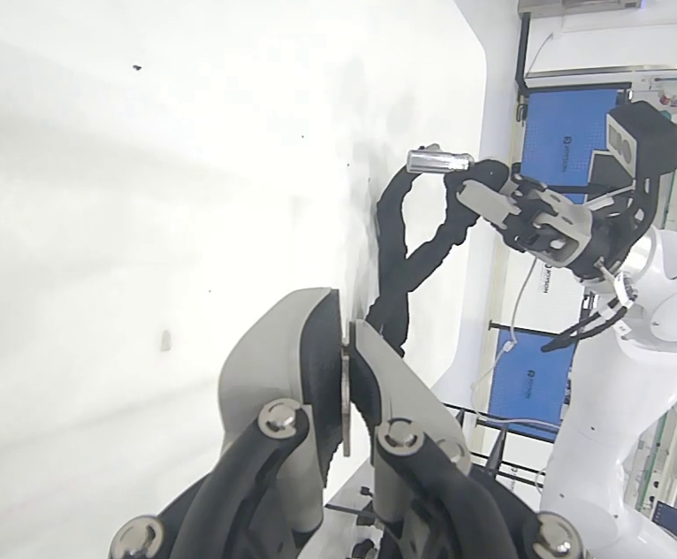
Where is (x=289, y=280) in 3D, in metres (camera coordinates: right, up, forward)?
(-0.037, -0.001, 0.321)

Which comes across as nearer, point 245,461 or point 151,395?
point 245,461

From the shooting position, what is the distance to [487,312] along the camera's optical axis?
372.6 centimetres

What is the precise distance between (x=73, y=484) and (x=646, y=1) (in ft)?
15.29

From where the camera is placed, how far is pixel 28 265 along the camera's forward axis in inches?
6.44

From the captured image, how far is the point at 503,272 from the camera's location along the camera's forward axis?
386.9cm

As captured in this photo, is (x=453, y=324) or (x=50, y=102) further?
(x=453, y=324)

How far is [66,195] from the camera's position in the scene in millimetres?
178

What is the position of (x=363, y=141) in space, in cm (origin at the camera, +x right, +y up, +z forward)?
(2.5, 13.4, 42.2)

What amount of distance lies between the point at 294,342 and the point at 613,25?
14.890ft

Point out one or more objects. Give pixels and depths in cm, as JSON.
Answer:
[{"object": "cylinder", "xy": [437, 159], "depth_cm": 38.6}, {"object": "key", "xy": [345, 402], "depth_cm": 12.0}]

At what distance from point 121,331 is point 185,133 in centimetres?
11.1

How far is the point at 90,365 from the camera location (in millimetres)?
186

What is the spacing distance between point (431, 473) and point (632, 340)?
448mm

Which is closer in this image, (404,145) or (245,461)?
(245,461)

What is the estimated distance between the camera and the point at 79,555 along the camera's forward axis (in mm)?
190

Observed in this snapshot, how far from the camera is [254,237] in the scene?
0.28 meters

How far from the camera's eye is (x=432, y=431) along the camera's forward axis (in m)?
0.09
